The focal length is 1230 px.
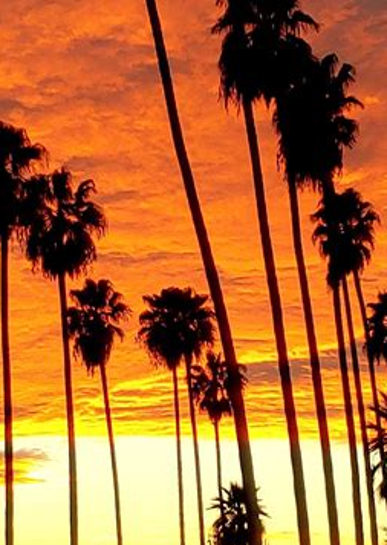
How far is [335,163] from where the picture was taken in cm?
4590

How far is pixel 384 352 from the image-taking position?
242 feet

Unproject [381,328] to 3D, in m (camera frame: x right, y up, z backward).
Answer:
(11.31, -3.34, -74.84)

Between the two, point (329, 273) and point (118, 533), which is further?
point (118, 533)

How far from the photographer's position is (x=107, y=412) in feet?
249

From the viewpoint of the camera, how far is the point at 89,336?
74.7 m

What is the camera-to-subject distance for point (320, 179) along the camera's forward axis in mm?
46073

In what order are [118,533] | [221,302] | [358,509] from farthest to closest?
[118,533] > [358,509] > [221,302]

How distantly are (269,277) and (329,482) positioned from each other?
34.6 feet

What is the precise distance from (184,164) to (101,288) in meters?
42.0

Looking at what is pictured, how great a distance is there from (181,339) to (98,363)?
7.09 m

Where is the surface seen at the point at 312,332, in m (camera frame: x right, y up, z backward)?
(4.05, -2.04, -42.20)

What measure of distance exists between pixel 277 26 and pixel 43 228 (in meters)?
24.1

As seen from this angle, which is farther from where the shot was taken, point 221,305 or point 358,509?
point 358,509

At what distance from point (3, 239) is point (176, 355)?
27148 mm

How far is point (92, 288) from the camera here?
74647 millimetres

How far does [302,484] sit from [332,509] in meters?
6.70

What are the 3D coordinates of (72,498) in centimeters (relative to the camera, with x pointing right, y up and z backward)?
(-606, -1127, -6203)

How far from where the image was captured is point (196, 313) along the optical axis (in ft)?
263

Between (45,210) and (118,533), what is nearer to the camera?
(45,210)

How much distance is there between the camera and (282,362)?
36025 millimetres

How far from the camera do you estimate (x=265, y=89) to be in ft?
127

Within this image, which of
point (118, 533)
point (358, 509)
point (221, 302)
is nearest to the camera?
point (221, 302)
